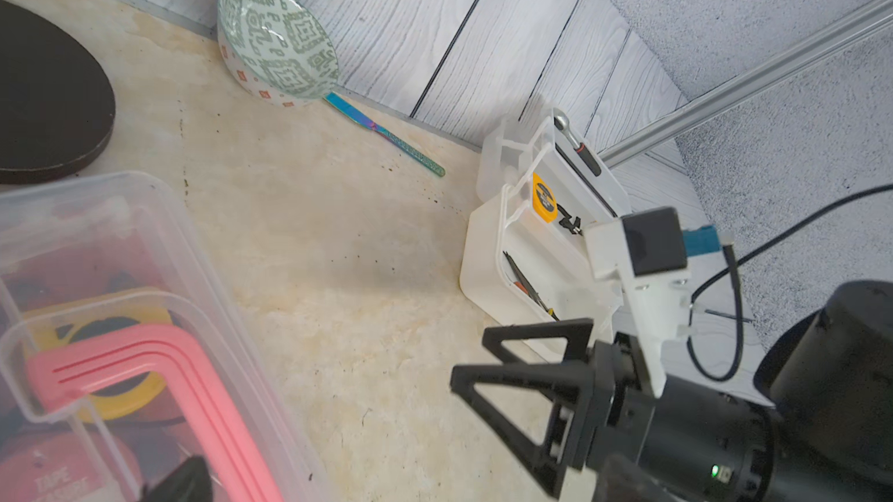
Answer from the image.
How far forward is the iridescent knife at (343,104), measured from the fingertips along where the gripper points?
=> 42.2 centimeters
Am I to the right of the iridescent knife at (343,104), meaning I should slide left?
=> yes
